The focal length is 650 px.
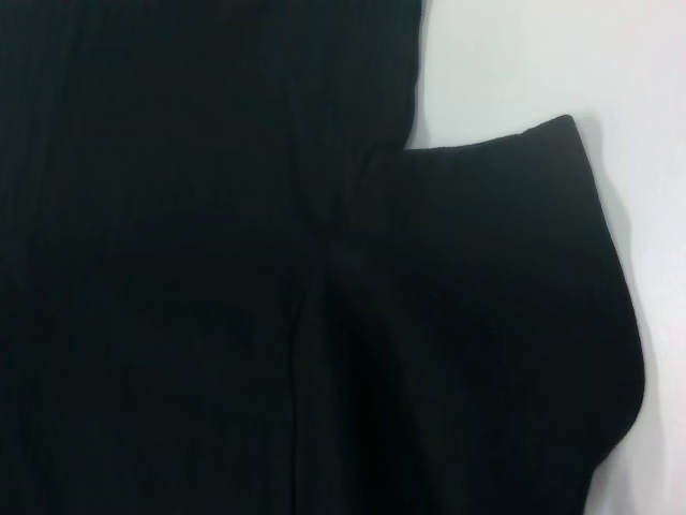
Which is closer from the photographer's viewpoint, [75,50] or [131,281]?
[131,281]

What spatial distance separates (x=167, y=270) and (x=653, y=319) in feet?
0.728

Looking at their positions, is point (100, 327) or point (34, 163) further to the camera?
point (34, 163)

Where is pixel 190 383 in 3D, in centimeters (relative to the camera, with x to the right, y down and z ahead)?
(-7.3, 5.7, 30.0)

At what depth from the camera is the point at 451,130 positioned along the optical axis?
27.8cm

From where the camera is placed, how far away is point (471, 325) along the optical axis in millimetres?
247

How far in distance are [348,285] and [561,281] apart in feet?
0.280

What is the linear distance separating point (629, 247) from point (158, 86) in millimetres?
276

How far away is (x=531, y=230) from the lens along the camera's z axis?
24.8 cm

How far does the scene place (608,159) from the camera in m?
0.242

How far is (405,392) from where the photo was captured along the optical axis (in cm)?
24.9

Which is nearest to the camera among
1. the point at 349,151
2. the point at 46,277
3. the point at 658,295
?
the point at 658,295

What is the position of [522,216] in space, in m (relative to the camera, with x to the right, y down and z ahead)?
(0.067, -0.017, 0.252)

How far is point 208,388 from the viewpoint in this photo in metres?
0.295

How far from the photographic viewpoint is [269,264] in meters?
0.300

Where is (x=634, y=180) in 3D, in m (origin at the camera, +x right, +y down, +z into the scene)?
(0.102, -0.028, 0.235)

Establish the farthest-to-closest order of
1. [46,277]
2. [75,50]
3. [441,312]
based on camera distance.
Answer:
[75,50] > [46,277] > [441,312]

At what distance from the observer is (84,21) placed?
0.439 m

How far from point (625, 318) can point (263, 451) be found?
15.2cm

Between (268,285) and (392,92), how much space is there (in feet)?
0.344

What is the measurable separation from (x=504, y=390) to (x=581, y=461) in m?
0.034

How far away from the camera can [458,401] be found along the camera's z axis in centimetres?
23.8

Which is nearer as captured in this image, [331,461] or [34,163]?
[331,461]
